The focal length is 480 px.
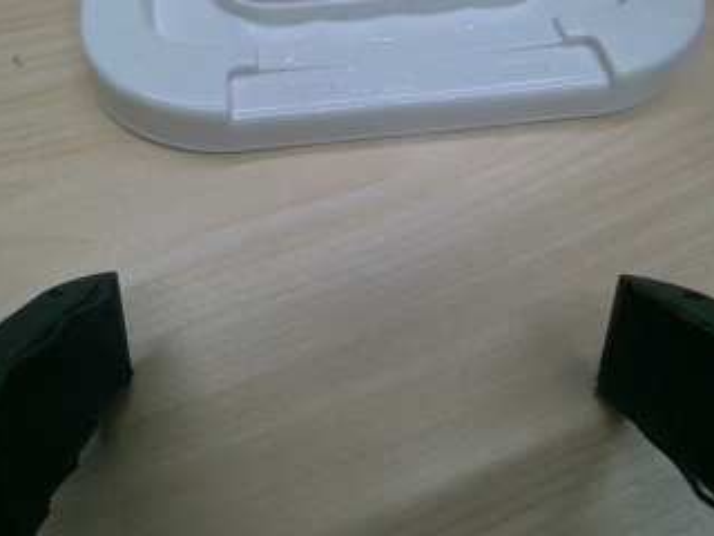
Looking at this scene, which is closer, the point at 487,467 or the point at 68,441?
the point at 68,441

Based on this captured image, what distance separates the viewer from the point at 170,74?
0.11 meters

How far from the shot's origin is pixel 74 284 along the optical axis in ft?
0.25

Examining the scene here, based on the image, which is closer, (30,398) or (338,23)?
(30,398)

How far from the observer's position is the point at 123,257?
0.10m

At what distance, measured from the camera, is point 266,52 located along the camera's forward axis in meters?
0.12

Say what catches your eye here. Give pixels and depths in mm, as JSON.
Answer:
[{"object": "lid", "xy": [384, 68], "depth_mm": 120}]

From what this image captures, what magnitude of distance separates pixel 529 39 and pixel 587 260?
5.9 cm

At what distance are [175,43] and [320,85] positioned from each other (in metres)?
0.04

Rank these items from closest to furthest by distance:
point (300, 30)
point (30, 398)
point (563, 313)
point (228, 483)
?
point (30, 398)
point (228, 483)
point (563, 313)
point (300, 30)

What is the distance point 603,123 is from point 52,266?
140 millimetres

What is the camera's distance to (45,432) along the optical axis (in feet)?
0.20

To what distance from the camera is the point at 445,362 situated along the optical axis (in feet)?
0.33

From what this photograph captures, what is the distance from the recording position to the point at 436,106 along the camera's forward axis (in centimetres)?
11.8

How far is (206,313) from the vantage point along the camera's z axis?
0.329 ft

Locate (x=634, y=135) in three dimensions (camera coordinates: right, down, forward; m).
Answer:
(0.071, -0.034, 0.130)

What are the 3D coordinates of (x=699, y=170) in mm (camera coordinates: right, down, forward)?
(85, -24, 126)

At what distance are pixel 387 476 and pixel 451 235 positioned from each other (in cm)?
5.4
